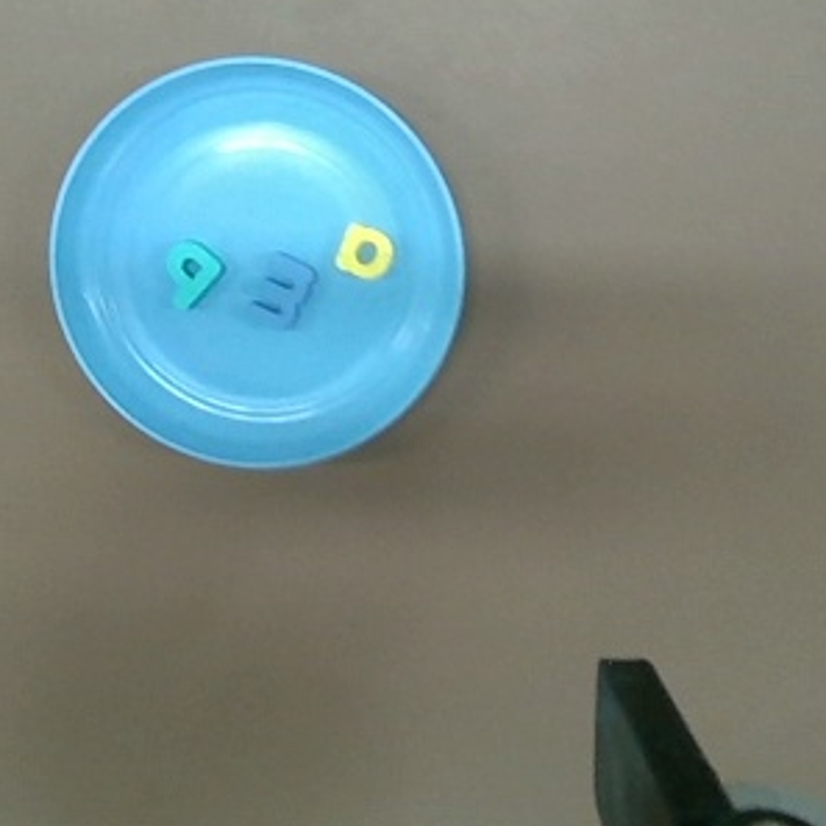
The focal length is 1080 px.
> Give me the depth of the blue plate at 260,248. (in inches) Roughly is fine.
Approximately 21 in.
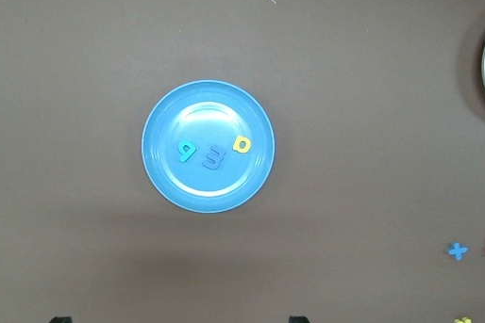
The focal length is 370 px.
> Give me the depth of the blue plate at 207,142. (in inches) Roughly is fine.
Approximately 22 in.
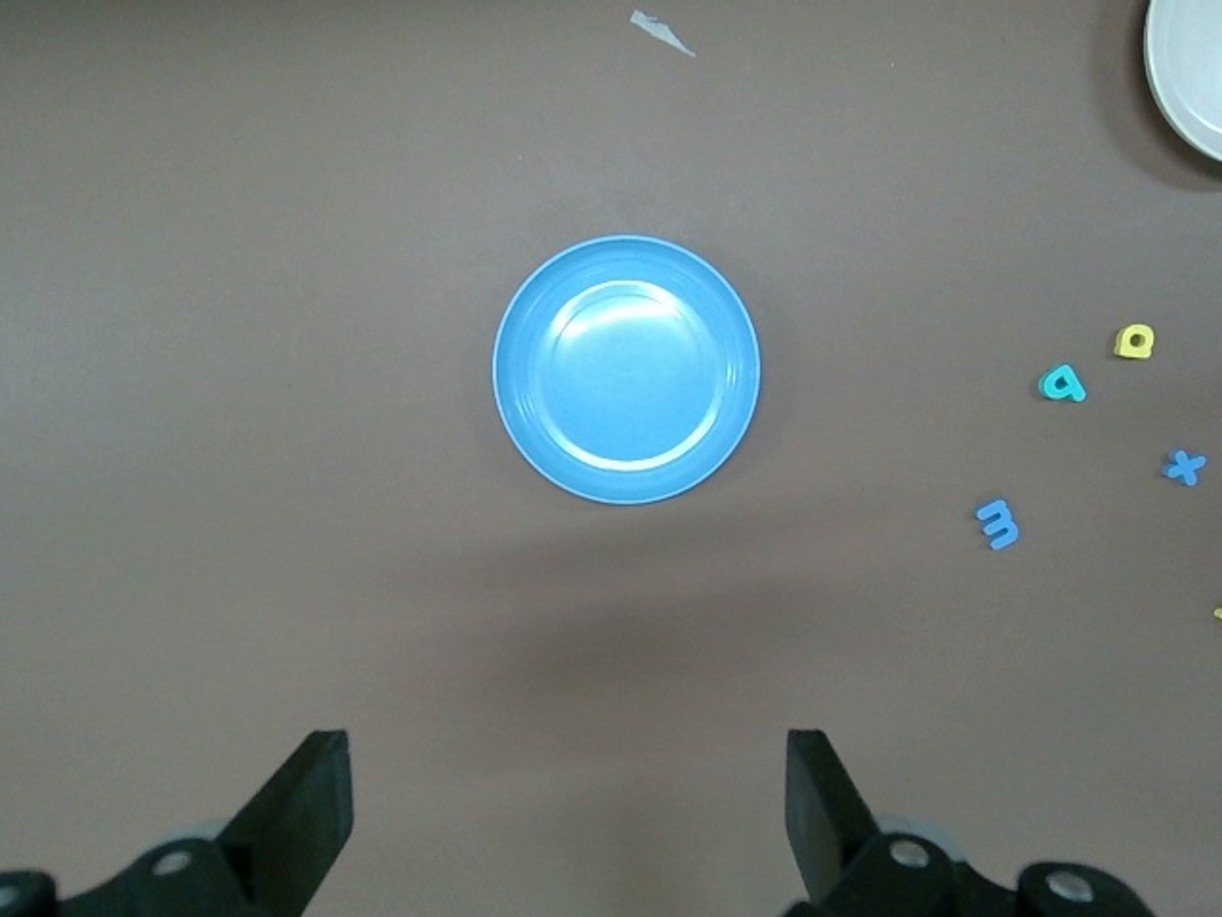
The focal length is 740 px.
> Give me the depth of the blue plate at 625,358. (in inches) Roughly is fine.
Approximately 22 in.
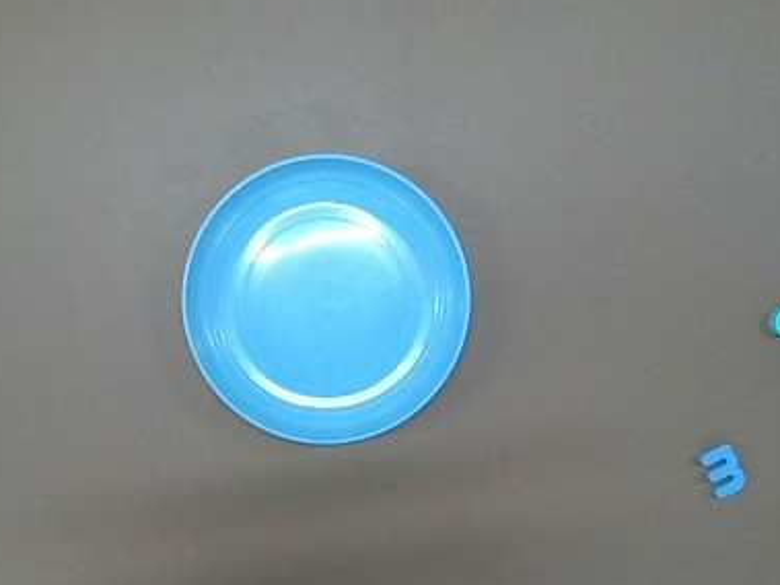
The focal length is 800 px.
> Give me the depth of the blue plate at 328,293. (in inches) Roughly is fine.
Approximately 22 in.
